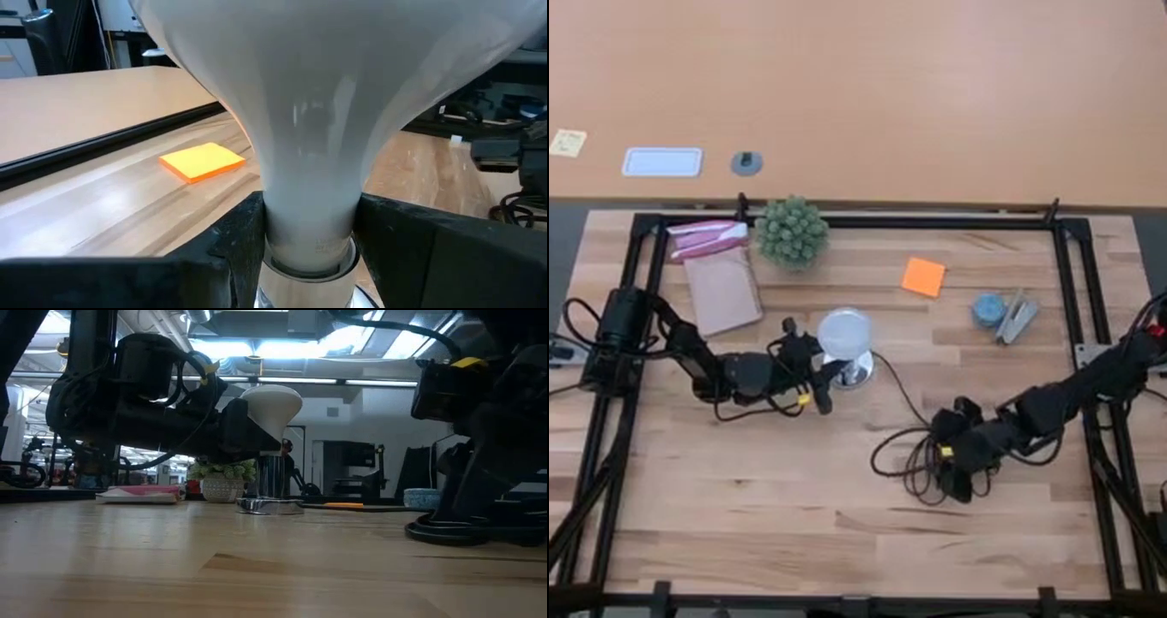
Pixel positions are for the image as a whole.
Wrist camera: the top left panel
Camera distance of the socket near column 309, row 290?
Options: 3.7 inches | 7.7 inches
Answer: 3.7 inches
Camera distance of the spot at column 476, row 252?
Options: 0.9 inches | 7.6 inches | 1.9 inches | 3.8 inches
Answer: 1.9 inches
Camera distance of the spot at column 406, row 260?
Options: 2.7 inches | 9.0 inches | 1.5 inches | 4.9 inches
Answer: 2.7 inches
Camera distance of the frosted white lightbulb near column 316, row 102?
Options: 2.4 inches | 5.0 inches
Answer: 2.4 inches
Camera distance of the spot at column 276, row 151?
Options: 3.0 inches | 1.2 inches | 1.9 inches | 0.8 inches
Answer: 3.0 inches
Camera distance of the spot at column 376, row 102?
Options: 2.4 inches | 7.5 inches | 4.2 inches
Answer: 2.4 inches
